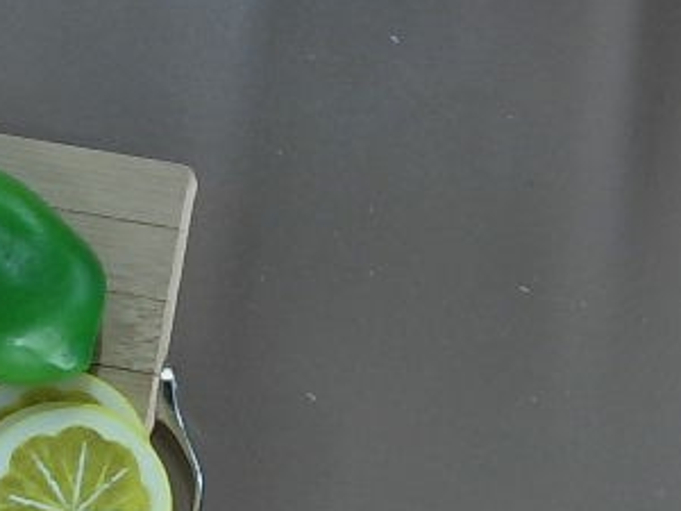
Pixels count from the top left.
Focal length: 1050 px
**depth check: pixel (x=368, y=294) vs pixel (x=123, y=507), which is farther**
Pixel (x=368, y=294) is more distant.

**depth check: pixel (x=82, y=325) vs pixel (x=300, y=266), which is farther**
Pixel (x=300, y=266) is more distant.

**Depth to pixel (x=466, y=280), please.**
It's about 33.6 cm away.

